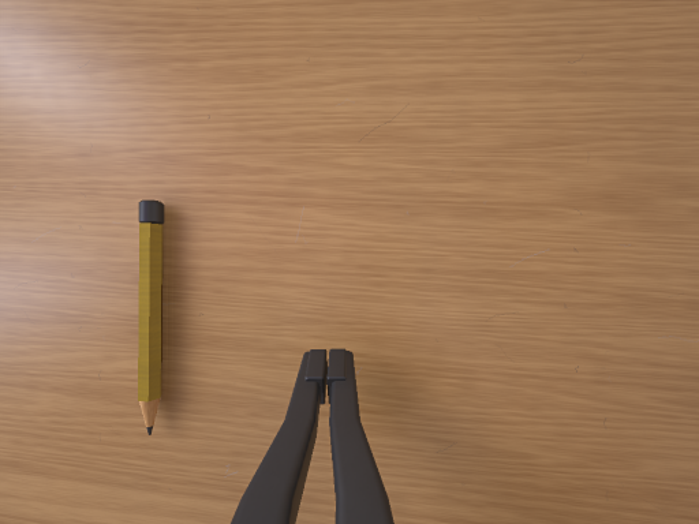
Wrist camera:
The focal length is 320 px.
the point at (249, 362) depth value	5.5 inches.
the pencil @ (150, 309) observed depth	5.3 inches.
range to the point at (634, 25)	4.9 inches.
